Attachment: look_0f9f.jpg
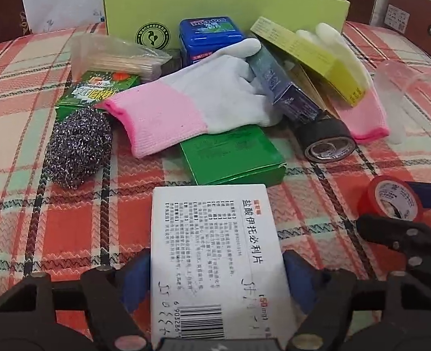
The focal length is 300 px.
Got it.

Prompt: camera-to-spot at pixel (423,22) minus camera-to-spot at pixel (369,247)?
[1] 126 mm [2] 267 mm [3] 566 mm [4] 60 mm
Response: [2]

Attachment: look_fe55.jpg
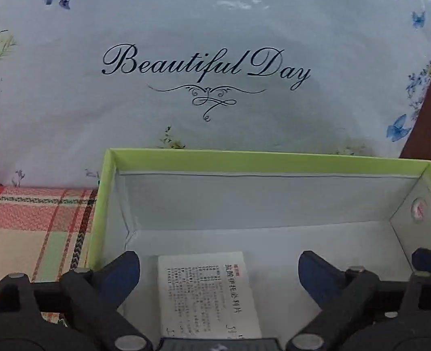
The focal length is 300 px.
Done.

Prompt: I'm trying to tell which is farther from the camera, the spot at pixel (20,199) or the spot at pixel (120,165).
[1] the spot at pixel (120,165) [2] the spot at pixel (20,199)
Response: [2]

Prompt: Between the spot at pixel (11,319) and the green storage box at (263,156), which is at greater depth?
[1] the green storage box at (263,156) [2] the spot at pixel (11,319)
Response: [1]

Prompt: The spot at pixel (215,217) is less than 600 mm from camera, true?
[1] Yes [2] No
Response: [1]

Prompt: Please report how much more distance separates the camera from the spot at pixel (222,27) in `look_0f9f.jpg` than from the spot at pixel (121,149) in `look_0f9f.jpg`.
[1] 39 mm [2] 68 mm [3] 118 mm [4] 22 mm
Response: [1]

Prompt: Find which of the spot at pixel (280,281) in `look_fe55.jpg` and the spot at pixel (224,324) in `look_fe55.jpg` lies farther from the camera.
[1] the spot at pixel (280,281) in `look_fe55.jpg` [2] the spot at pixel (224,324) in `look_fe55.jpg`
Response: [1]

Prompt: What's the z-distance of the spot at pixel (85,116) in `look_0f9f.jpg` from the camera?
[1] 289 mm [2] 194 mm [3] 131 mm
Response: [2]

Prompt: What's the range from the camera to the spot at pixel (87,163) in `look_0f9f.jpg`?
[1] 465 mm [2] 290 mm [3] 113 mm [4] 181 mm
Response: [4]

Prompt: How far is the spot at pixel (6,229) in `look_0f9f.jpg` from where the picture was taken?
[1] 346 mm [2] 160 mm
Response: [2]

